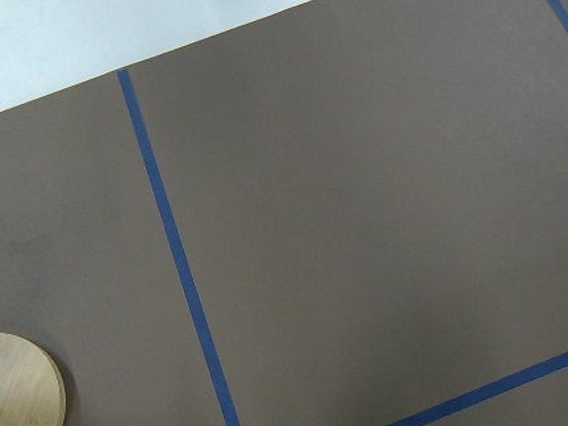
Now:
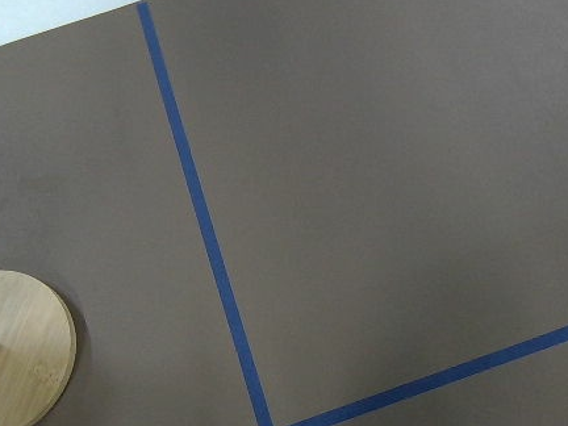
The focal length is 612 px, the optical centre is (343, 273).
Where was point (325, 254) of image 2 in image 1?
[301, 304]
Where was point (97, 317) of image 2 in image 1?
[86, 374]
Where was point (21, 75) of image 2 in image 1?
[9, 143]
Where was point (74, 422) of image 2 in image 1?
out of view
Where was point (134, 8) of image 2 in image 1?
[115, 75]
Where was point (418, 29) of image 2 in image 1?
[384, 85]
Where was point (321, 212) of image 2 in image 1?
[297, 264]
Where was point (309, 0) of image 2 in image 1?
[280, 61]
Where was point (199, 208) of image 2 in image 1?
[180, 264]
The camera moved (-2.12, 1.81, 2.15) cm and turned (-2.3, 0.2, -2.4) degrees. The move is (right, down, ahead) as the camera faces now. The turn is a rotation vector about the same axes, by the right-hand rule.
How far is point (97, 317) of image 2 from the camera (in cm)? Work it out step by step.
Same point in image 1: (86, 374)
Lens distortion: small
With the camera's turn undone = (86, 374) rotated by (2.3, -0.2, 2.4) degrees = (81, 338)
Parallax in y = 338 - 317 = 21 px
Pixels from centre = 338 - 273 = 65 px
Depth = (focal length * move down - pixels from centre * move ahead) / parallax = (612 * 1.81 - 65 * 2.15) / 21 = (1107.72 - 139.75) / 21 = 967.97 / 21 = 46.1 cm
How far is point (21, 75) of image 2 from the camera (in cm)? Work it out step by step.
Same point in image 1: (9, 143)
Lens distortion: small
With the camera's turn undone = (9, 143) rotated by (2.3, -0.2, 2.4) degrees = (9, 103)
Parallax in y = 103 - 75 = 28 px
Pixels from centre = 103 - 273 = -170 px
Depth = (focal length * move down - pixels from centre * move ahead) / parallax = (612 * 1.81 - (-170) * 2.15) / 28 = (1107.72 - (-365.5)) / 28 = 1473.22 / 28 = 52.6 cm
